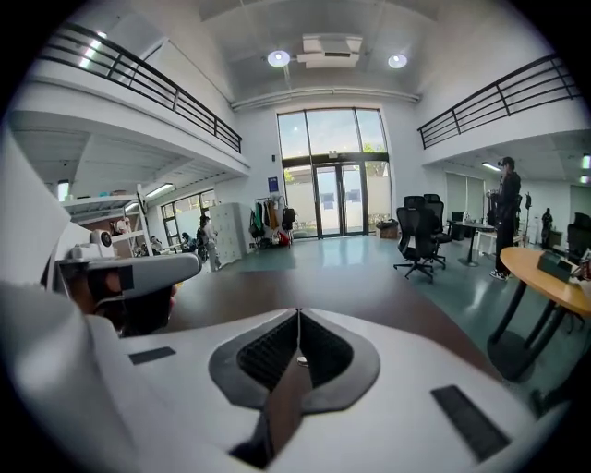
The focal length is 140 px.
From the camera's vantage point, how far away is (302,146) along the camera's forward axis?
13.058ft

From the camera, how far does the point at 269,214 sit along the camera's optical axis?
12.603 feet

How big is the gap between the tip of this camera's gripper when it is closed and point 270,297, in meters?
0.48

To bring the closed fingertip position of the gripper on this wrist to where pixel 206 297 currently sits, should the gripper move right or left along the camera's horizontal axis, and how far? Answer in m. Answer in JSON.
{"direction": "left", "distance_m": 0.430}

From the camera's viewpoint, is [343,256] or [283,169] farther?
[283,169]

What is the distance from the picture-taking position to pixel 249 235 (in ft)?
14.36

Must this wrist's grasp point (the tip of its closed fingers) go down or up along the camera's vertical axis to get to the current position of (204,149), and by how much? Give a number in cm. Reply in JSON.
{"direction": "up", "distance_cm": 177.4}

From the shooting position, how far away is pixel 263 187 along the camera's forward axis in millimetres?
4051

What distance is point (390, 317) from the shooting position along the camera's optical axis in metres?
0.35

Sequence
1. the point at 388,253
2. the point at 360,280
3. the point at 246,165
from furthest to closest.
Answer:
1. the point at 246,165
2. the point at 388,253
3. the point at 360,280

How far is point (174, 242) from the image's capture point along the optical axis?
4937 millimetres

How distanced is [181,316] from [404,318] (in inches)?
31.83

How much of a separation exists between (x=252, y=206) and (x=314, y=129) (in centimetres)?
323.4

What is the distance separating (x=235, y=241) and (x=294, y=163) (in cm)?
306.5

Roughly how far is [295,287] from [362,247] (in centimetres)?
322.7

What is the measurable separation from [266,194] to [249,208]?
2.258 feet

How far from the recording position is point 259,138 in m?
3.75

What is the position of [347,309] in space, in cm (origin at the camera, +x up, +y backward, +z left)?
(-23.6, -42.4, -16.3)

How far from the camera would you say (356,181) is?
162.70 inches

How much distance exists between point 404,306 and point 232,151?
4.04 metres

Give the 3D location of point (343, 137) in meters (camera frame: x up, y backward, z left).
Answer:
(3.345, -3.822, -1.436)

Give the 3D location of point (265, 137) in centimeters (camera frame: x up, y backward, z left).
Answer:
(323.1, -373.7, 105.6)

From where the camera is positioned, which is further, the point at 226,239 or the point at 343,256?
the point at 226,239

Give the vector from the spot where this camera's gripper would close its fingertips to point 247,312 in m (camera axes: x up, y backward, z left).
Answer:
(-0.215, -0.353, 0.180)

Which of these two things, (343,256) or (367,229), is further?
(367,229)

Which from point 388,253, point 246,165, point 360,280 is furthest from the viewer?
point 246,165

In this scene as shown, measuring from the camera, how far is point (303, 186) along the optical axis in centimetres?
428.4
